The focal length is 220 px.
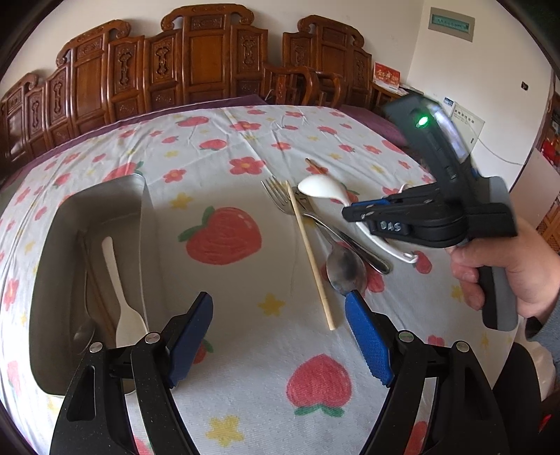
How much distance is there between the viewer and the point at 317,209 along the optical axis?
0.25 m

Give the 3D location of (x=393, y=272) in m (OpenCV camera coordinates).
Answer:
(0.122, 0.036, 0.205)

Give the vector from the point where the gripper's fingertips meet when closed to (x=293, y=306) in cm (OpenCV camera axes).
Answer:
(1.2, 2.1, 4.0)

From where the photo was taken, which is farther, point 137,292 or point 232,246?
point 232,246

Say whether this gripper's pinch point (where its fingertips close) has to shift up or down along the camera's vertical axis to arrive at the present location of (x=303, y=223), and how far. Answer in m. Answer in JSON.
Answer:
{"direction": "up", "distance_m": 0.051}

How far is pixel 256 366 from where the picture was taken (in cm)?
13.4

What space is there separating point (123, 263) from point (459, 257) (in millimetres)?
287

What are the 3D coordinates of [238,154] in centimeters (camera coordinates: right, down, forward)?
(-6.7, -13.6, 32.6)

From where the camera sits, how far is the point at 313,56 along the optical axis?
96.6 cm

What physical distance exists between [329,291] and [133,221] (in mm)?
224

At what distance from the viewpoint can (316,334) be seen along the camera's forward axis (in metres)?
0.16

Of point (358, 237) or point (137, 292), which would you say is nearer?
point (137, 292)

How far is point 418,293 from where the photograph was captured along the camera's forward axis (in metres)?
0.19

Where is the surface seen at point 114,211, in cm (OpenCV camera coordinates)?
(-19.4, -3.1, 19.7)

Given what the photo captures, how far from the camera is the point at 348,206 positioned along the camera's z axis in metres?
0.23

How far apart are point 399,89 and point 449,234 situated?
6.034ft

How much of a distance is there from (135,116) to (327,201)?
3.741 feet

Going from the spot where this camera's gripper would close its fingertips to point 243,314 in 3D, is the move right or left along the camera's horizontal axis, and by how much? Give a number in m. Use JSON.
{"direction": "left", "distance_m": 0.028}

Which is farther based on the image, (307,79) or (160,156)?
(307,79)

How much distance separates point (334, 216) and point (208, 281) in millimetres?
160

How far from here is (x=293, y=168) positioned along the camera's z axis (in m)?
0.31

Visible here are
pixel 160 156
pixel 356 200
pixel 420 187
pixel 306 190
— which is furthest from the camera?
pixel 160 156

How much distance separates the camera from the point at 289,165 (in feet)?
1.04

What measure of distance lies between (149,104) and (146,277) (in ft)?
3.87

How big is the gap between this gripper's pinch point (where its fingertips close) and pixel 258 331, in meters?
0.05

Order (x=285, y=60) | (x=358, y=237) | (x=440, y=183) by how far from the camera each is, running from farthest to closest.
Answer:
(x=285, y=60) > (x=358, y=237) > (x=440, y=183)

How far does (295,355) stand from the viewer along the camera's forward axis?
0.469 feet
